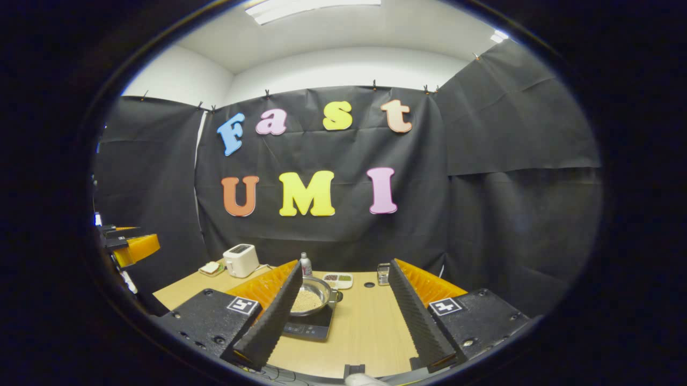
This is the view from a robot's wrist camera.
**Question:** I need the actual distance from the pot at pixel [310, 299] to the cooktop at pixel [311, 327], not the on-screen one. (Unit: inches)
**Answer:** 7.1

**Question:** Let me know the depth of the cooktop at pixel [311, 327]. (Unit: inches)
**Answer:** 16.0

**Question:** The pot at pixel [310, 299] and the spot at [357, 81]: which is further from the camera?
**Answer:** spot at [357, 81]

